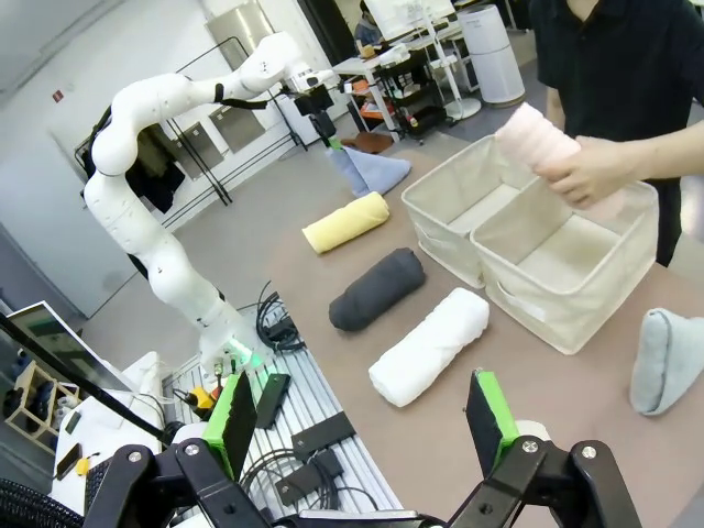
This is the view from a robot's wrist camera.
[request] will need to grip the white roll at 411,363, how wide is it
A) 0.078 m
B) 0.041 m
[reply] A) 0.078 m
